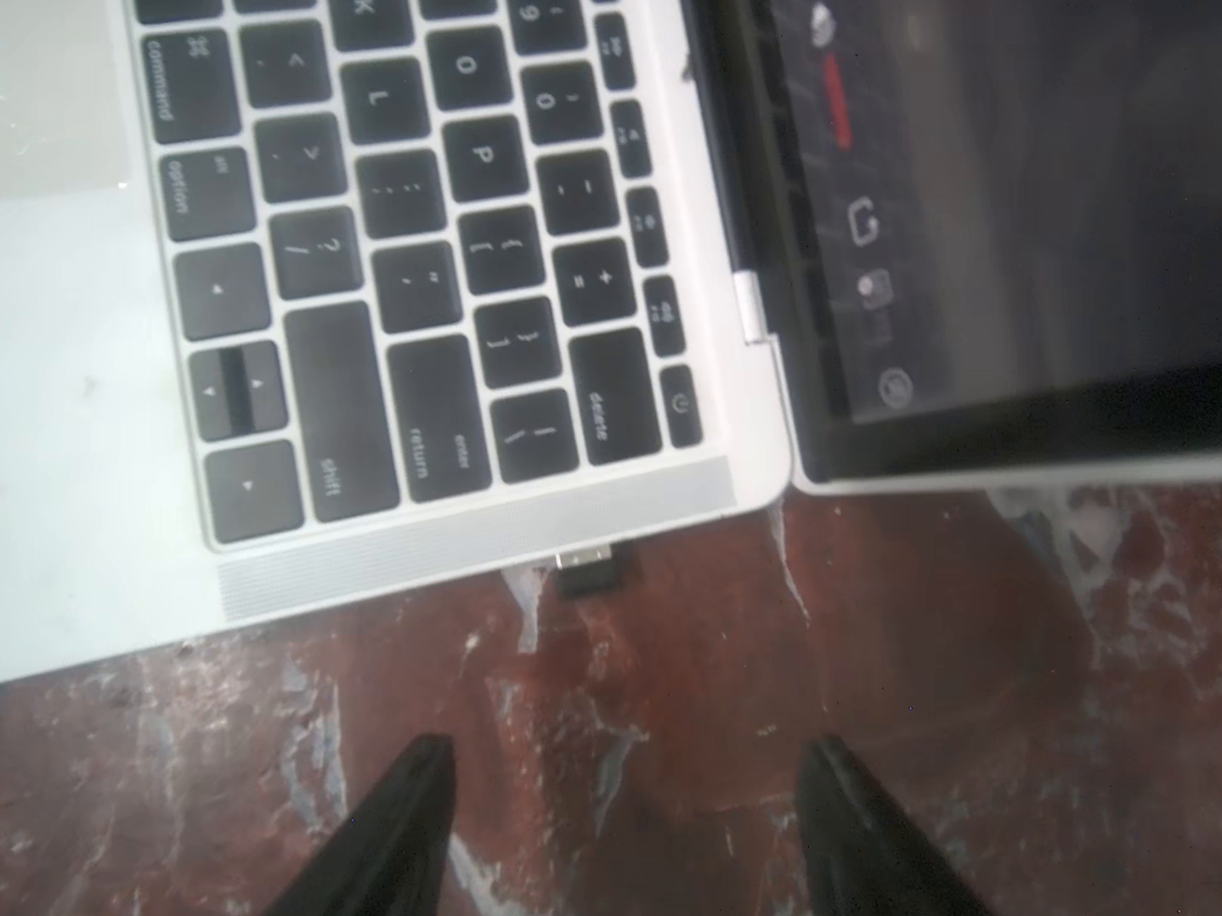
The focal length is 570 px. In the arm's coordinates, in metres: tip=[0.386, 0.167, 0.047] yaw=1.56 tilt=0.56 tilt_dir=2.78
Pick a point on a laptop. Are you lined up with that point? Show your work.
Laptop: pixel (356, 265)
Where the gripper would land: (593, 687)
Error right in the image: about -0.051 m
Error up in the image: about 0.084 m
Image right, in the arm's axes = (cos(yaw), sin(yaw)) = (cos(1.56), sin(1.56)) = (0.011, 1.000)
Image up, in the arm's axes = (-sin(yaw), cos(yaw)) = (-1.000, 0.011)
Move = error right * image right + error up * image up = -0.051 * (0.011, 1.000) + 0.084 * (-1.000, 0.011) = (-0.085, -0.050) m
Goal = tip + move = (0.386, 0.167) + (-0.085, -0.050) = (0.301, 0.117) m
Length of the move = sqrt((-0.085)^2 + (-0.050)^2) = 0.099 m
Lined up (within 0.02 m)? 0.099 >= 0.02, so no
